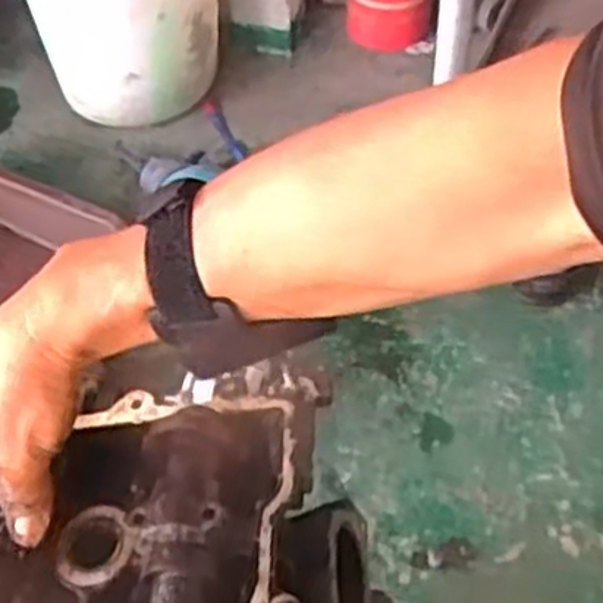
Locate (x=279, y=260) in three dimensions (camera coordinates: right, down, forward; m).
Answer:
(-0.008, -0.014, 0.342)

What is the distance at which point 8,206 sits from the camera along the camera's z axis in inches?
50.55

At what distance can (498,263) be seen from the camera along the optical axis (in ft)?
1.10

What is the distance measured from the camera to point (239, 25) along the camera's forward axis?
1.48m

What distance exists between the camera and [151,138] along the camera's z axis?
1453 millimetres

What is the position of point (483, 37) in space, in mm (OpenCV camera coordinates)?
(278, -412, 1565)

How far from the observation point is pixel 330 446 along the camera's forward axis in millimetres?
1091

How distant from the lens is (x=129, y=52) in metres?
1.30

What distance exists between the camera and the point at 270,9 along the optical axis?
146.7 cm

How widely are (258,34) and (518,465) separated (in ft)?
2.46

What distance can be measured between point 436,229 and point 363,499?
0.77 m

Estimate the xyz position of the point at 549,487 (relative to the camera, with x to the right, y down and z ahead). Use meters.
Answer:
(0.251, 0.190, 1.093)

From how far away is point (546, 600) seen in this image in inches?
39.82

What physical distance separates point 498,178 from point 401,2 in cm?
125.2

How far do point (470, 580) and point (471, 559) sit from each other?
0.069 feet

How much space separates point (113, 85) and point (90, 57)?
0.171 feet

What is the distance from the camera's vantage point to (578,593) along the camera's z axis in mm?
1018
